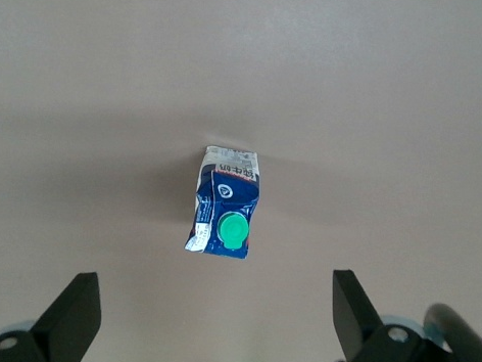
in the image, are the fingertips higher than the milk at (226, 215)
no
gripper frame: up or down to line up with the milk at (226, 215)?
down
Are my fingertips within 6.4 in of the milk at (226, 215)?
no
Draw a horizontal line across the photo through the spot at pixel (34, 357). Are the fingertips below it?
no
